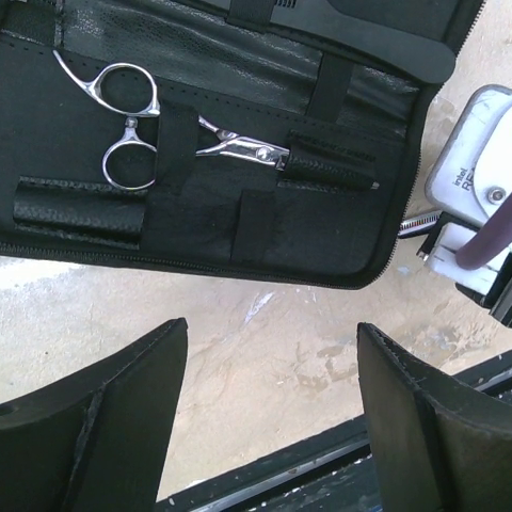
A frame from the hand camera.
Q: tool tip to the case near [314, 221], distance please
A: around 10.1 cm
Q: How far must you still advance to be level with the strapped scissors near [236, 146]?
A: around 9.7 cm
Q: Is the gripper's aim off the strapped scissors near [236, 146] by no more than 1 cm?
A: no
